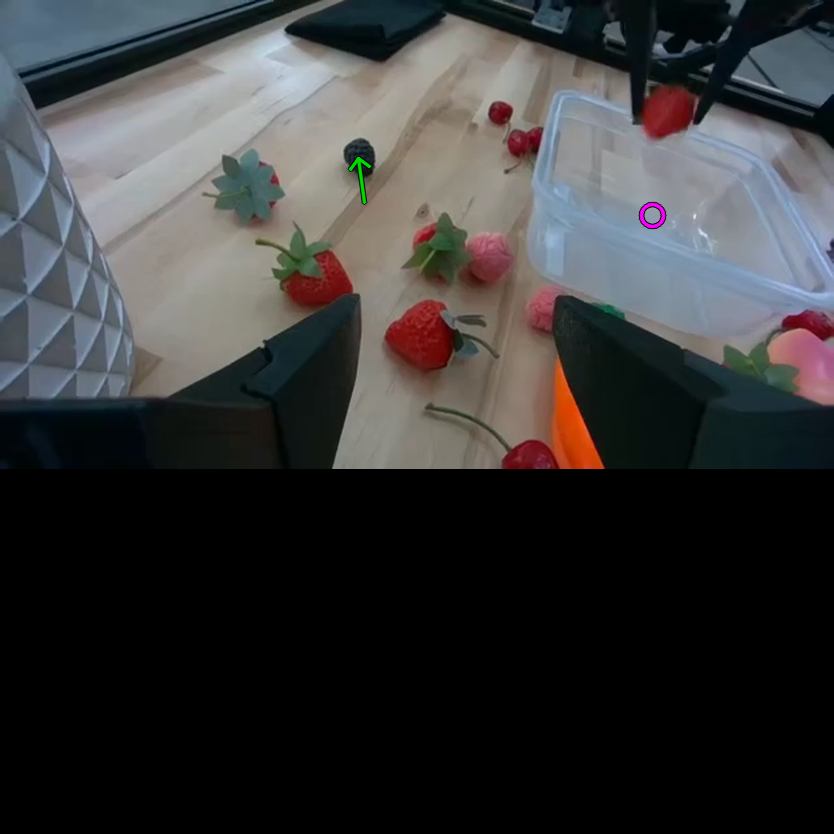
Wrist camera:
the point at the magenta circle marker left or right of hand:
right
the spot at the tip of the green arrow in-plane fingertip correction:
left: 5.7 centimeters, then up: 0.5 centimeters
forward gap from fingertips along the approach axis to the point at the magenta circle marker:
23.8 centimeters
